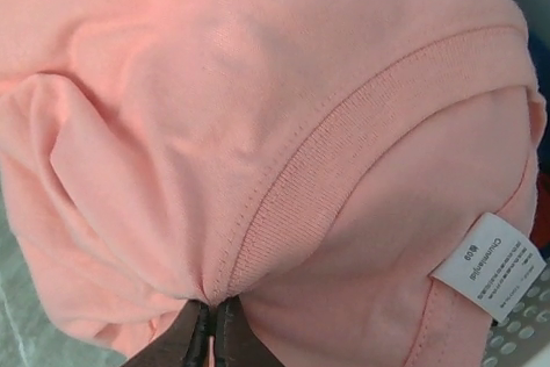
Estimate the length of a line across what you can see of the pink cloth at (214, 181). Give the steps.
Real size ≈ 21.5 cm
Opposite edges: (2, 181), (534, 181)
Size in pixels = 534 - 2 = 532 px
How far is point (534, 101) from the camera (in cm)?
14.8
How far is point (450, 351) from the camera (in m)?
0.14
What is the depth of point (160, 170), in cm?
13.4
